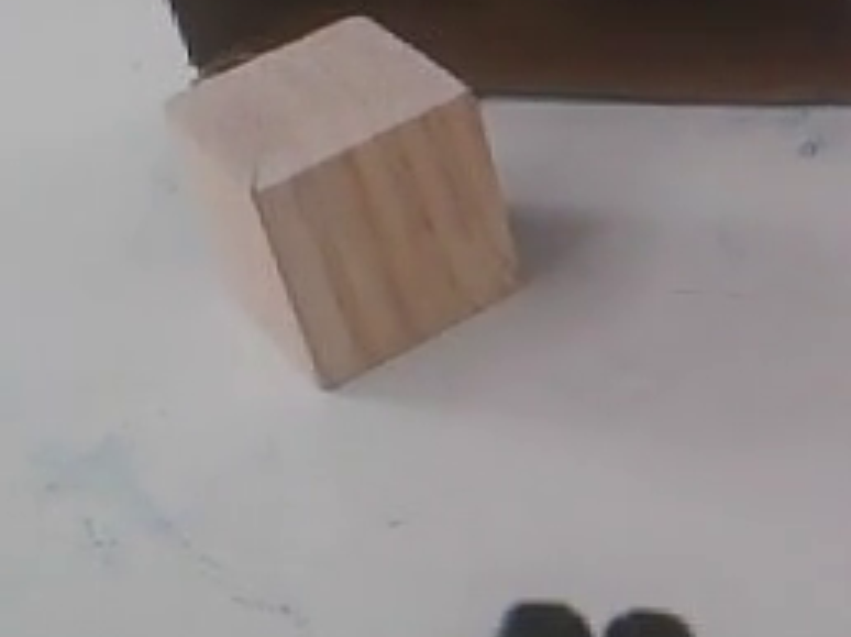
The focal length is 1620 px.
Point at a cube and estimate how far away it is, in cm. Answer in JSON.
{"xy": [341, 153], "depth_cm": 37.5}
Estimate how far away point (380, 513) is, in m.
0.367
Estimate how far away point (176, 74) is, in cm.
55.6
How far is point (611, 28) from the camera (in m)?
0.521
